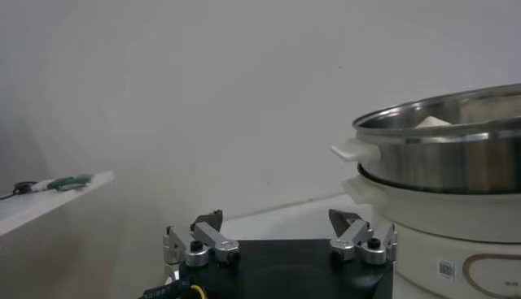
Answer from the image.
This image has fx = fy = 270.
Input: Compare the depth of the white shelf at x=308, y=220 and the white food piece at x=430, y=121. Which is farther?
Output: the white shelf
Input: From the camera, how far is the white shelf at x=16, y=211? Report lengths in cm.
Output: approx. 39.5 centimeters
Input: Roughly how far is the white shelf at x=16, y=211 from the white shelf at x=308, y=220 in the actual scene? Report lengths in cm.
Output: approx. 52.6 centimeters
